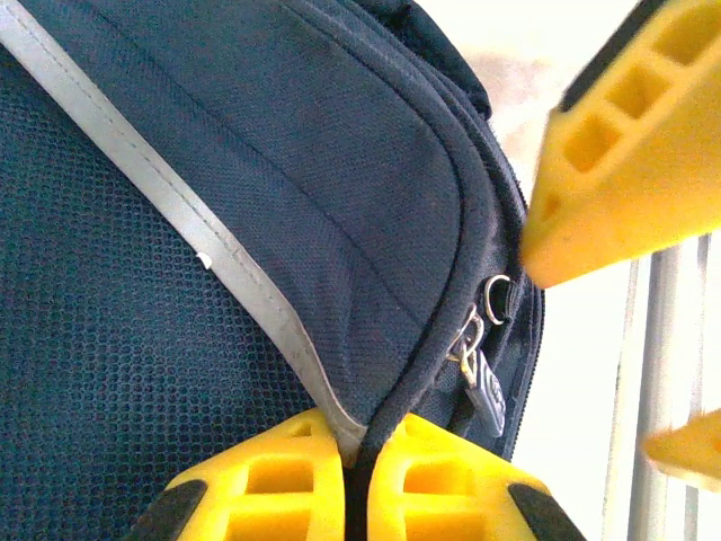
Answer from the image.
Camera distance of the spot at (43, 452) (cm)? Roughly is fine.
around 8 cm
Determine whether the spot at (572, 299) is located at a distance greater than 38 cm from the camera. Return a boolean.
false
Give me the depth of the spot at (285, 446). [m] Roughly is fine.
around 0.07 m
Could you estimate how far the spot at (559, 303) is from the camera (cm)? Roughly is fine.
around 23 cm
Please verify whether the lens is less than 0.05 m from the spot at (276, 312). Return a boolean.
false
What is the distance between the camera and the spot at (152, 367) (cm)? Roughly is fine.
around 9 cm
